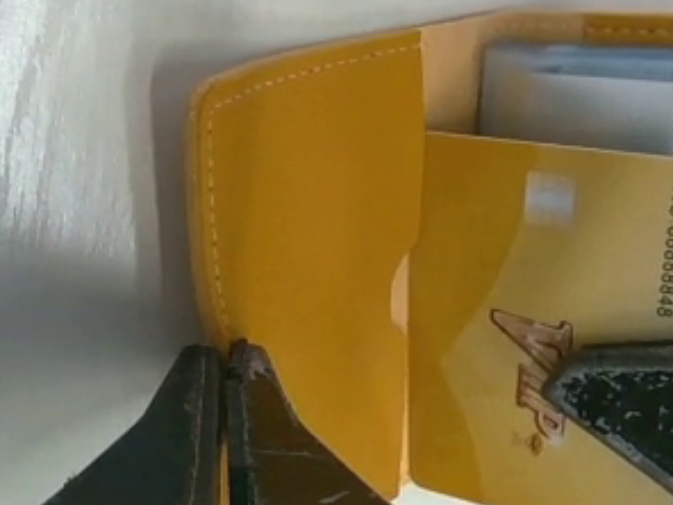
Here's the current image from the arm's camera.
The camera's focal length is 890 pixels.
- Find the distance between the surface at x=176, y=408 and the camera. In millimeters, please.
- 110 millimeters or so.
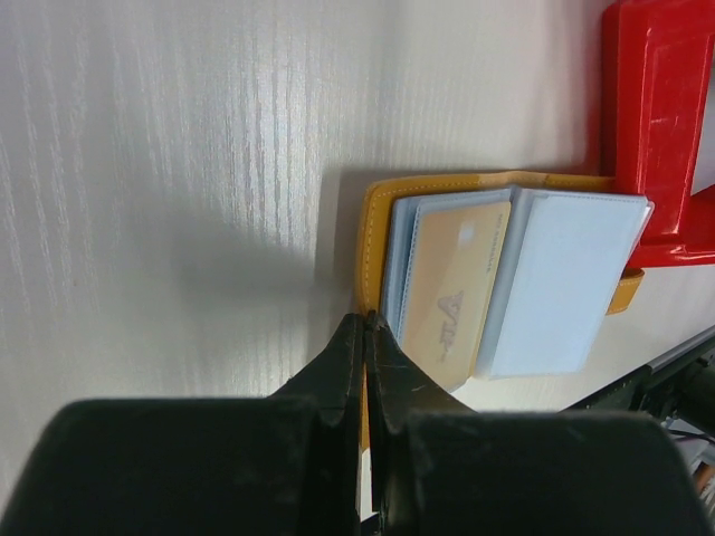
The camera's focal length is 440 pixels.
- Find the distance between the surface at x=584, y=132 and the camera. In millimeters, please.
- 198 millimeters or so.
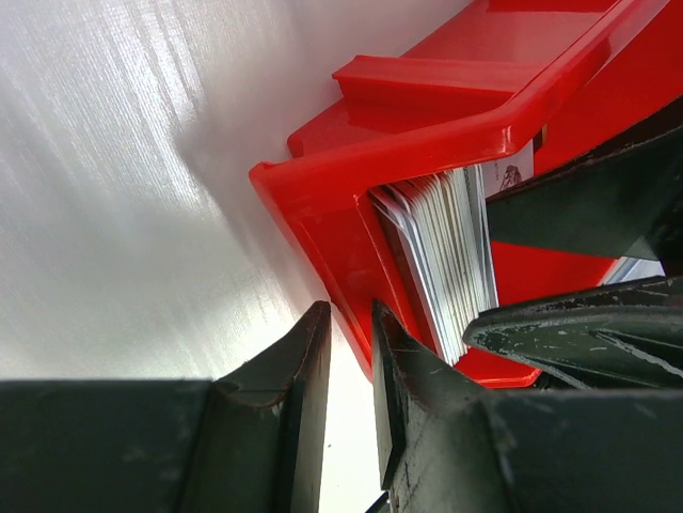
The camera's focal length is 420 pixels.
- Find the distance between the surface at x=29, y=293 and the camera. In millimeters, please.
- 108 millimeters or so.
